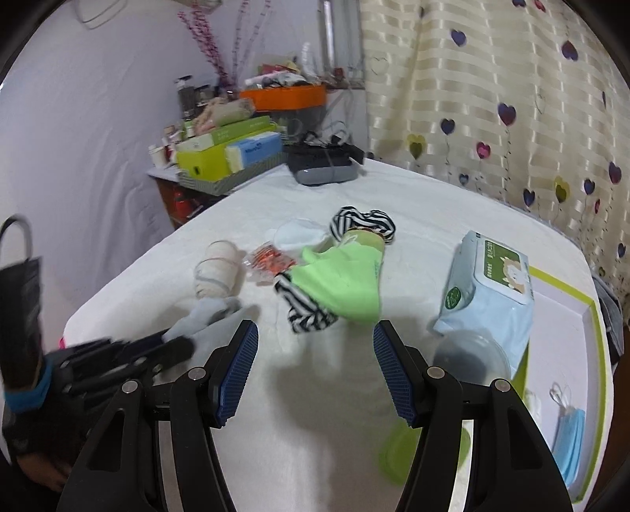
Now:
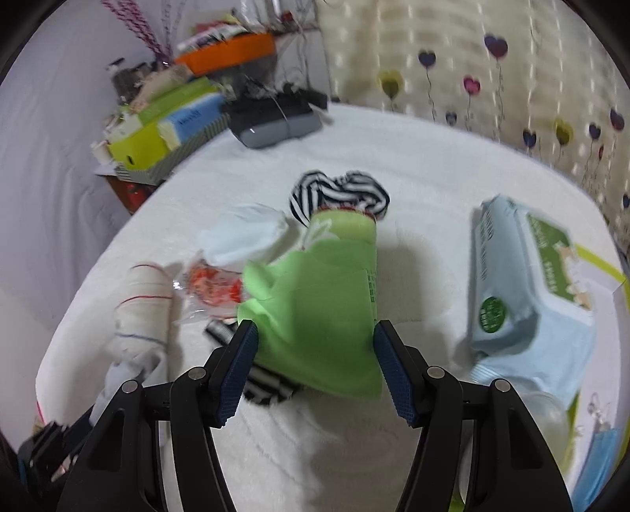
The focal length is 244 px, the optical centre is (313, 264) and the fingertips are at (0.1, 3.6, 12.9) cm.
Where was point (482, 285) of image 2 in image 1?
[450, 283]
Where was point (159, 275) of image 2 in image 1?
[235, 250]
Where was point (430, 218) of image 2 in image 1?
[425, 246]
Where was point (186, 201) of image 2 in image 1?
[251, 211]
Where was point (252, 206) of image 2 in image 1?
[307, 220]
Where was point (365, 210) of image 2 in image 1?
[379, 232]
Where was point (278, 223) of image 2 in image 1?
[325, 231]
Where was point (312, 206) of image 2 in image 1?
[345, 227]
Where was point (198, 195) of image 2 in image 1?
[260, 210]
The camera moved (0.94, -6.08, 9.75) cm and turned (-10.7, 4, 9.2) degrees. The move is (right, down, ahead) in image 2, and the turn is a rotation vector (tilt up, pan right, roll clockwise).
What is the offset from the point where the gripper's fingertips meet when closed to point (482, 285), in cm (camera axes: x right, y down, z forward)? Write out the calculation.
Same point in image 1: (450, 283)
Lens distortion: noticeable, but triangulation still works here
With the camera's turn undone = (450, 283) rotated by (10.7, -4, -9.2) degrees = (427, 217)
Parallax in y = 217 − 285 = -68 px
Pixels from centre = 217 − 264 = -47 px
Depth = (focal length × move down − pixels from centre × move ahead) / parallax = (244 × (-6.08) − (-47) × 9.75) / (-68) = (-1483.52 − (-458.25)) / (-68) = -1025.27 / (-68) = 15.1 cm
Right of the camera ≈ 12.8 cm
Down from the camera ≈ 1.6 cm
From the fingertips = (right, down, depth) − fingertips = (12.8, 1.6, 15.1) − (0.1, 3.6, 12.9) = (12.7, -2.0, 2.2) cm
Is that point where the fingertips would close? no
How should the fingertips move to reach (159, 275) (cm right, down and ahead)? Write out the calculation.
Same point in image 1: (235, 250)
Lens distortion: noticeable, but triangulation still works here
With the camera's turn undone = (235, 250) rotated by (10.7, -4, -9.2) degrees = (209, 217)
Parallax in y = 217 − 275 = -58 px
Pixels from centre = 217 − 264 = -47 px
Depth = (focal length × move down − pixels from centre × move ahead) / parallax = (244 × (-6.08) − (-47) × 9.75) / (-58) = (-1483.52 − (-458.25)) / (-58) = -1025.27 / (-58) = 17.7 cm
Right of the camera ≈ -13.1 cm
Down from the camera ≈ 0.9 cm
From the fingertips = (right, down, depth) − fingertips = (-13.1, 0.9, 17.7) − (0.1, 3.6, 12.9) = (-13.2, -2.7, 4.8) cm
Is that point where the fingertips would close? no
